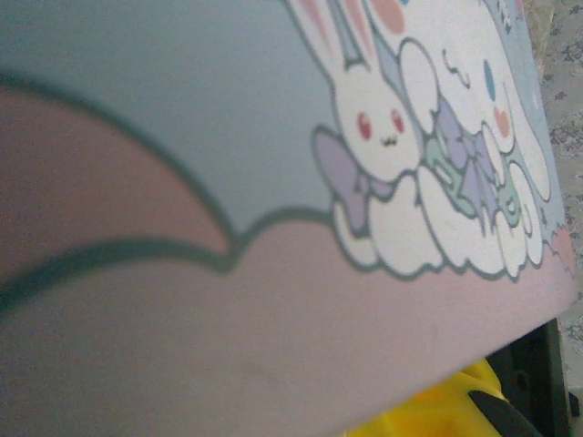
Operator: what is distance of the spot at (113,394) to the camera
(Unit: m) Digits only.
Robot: 0.033
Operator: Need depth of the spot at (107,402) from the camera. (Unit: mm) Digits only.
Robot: 33
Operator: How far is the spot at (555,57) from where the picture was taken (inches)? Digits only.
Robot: 18.4
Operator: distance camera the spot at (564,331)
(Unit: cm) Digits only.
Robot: 49.0
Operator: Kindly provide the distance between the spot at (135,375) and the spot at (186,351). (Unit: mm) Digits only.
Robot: 5
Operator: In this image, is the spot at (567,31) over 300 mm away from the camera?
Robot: Yes.
